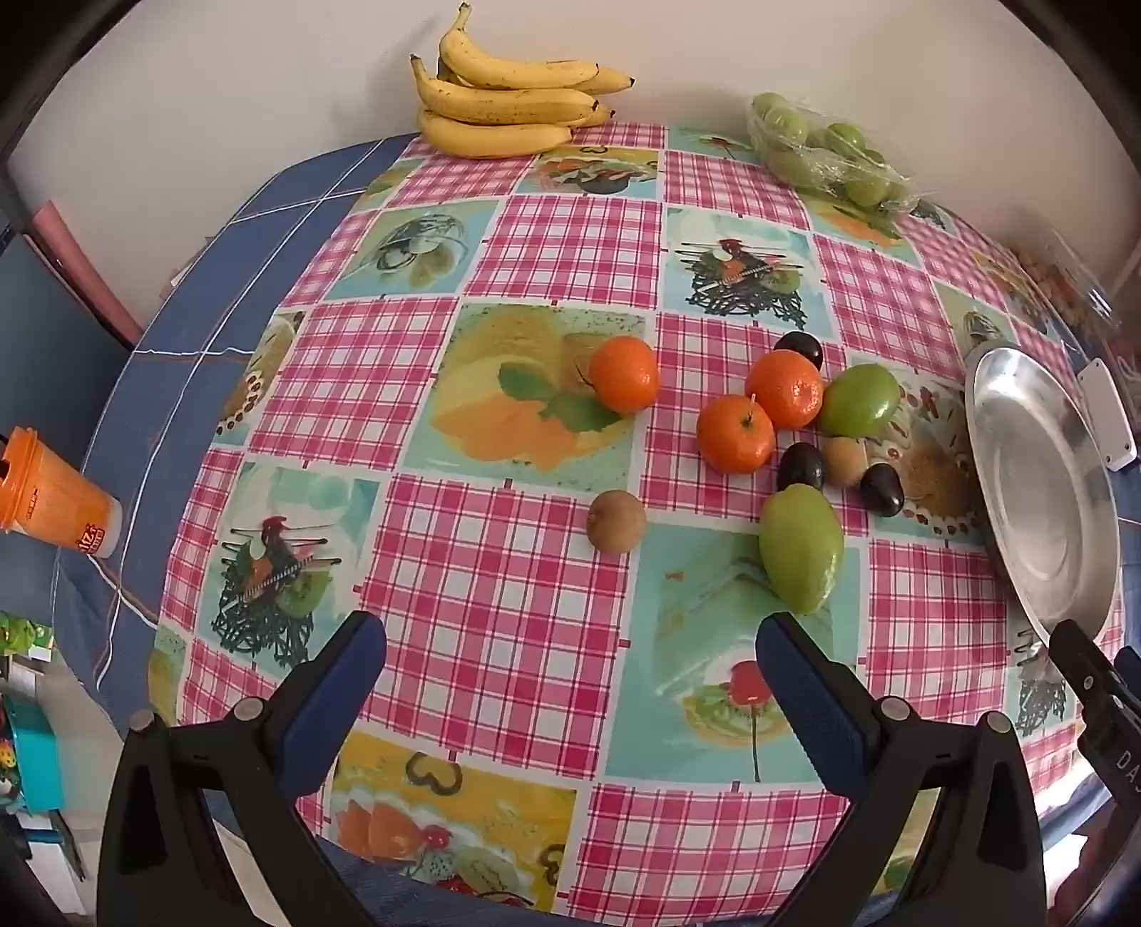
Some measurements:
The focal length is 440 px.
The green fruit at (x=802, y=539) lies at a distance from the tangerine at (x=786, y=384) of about seven centimetres.
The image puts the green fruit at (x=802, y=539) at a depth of sixteen centimetres.
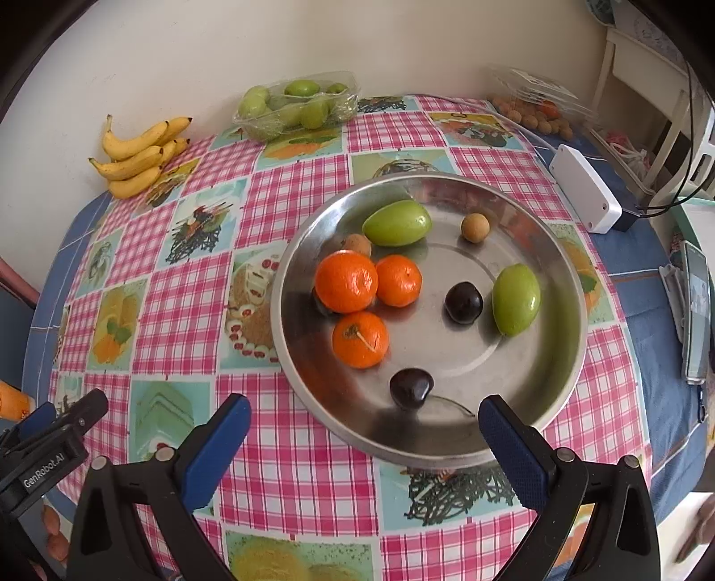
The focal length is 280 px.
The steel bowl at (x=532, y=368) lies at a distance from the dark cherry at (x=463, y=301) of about seven centimetres.
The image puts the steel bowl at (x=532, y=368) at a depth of seventeen centimetres.
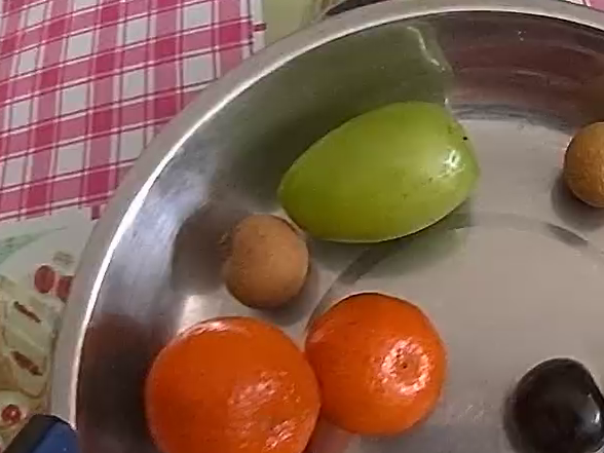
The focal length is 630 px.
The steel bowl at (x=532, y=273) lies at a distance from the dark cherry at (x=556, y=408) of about five centimetres.
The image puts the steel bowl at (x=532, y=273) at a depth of eighteen centimetres.
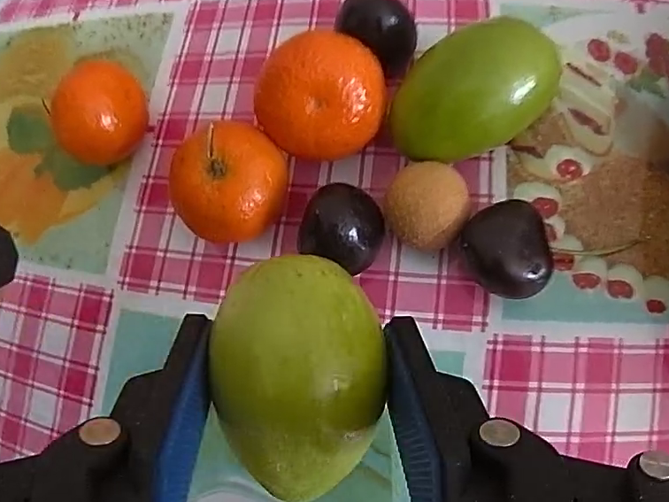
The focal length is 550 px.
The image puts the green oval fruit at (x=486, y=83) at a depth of fourteen centimetres.
